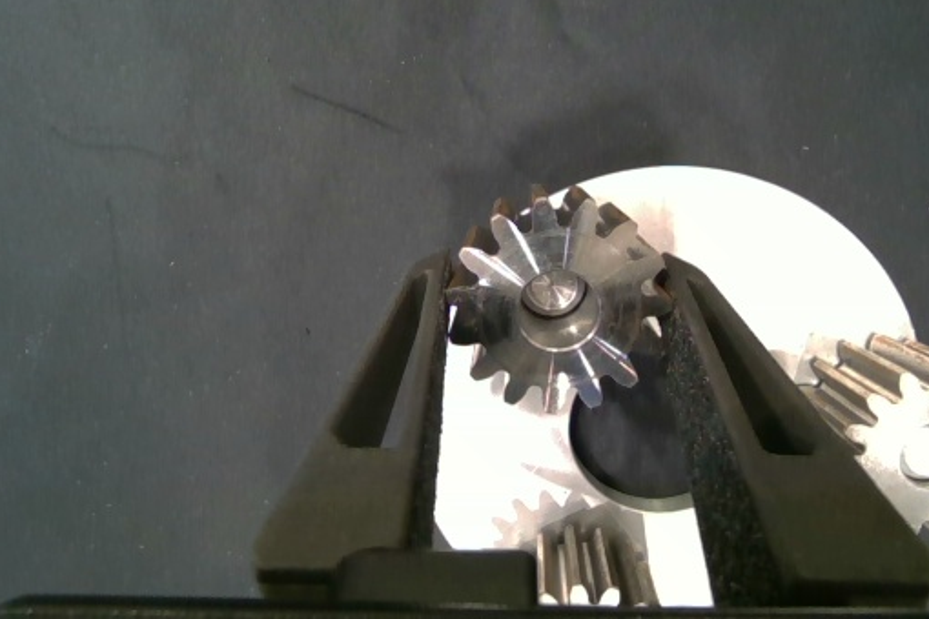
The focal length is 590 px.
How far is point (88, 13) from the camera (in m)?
0.154
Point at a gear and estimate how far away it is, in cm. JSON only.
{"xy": [561, 299], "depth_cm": 11.3}
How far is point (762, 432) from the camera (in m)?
0.087
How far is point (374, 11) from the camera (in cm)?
15.2
